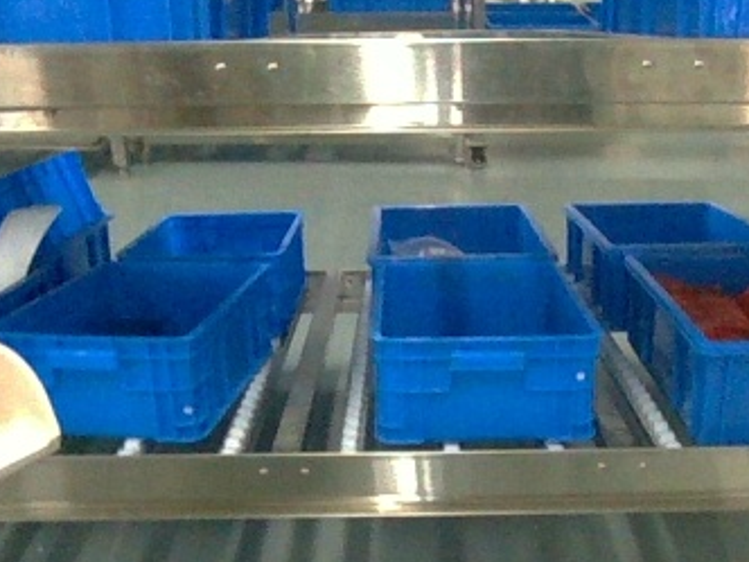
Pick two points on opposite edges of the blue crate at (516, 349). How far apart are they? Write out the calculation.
Real size ≈ 30.7 cm
Endpoints: (373, 352), (598, 348)
Size in pixels = √((598 − 373)² + (352 − 348)²) = 225 px
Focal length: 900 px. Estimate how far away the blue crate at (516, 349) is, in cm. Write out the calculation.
Distance from the camera = focal length × real size ÷ size in pixels = 900 × 30.7 ÷ 225 = 122.8 cm
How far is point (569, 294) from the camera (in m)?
1.410
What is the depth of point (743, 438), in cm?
125.6
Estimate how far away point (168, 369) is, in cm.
125.4
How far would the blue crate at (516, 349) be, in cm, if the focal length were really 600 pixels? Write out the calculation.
Distance from the camera = focal length × real size ÷ size in pixels = 600 × 30.7 ÷ 225 = 81.9 cm
